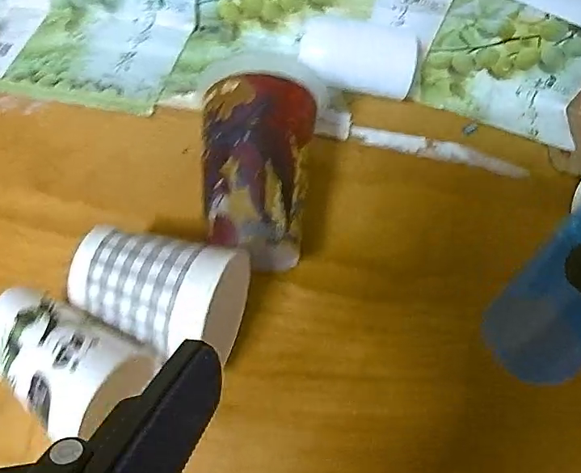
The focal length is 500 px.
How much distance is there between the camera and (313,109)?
303 millimetres

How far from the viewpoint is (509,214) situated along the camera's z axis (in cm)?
35.4

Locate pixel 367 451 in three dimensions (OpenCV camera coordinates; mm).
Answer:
(38, 122, 261)

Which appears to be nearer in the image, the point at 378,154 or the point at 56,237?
the point at 56,237

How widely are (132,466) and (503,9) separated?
39.5 cm

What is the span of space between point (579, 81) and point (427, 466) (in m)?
0.361

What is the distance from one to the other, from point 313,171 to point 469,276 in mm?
132

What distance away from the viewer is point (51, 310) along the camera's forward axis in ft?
0.753

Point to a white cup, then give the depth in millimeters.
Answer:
(362, 57), 355 millimeters

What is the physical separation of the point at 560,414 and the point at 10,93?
0.478 meters

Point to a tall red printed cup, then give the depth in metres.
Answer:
[253,166], 0.268 metres

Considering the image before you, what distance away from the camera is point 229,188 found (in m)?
0.267

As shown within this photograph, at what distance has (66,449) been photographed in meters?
0.079

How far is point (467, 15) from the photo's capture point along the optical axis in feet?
1.173

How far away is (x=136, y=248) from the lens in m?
0.245

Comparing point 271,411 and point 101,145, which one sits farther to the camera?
point 101,145

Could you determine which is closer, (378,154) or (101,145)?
(101,145)

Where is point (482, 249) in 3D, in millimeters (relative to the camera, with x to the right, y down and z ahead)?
(137, 10, 336)

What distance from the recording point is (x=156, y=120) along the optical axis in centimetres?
35.7
